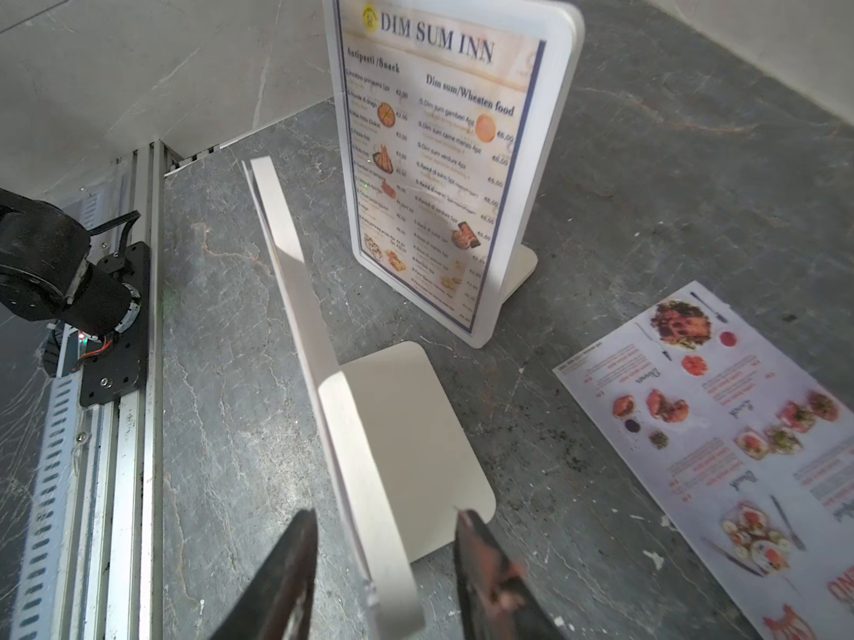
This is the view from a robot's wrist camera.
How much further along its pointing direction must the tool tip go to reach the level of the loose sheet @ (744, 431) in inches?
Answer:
5.1 inches
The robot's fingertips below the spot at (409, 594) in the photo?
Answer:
no
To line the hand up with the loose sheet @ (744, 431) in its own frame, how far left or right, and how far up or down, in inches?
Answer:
right 9.6 inches / down 3.4 inches
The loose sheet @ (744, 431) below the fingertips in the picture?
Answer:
no
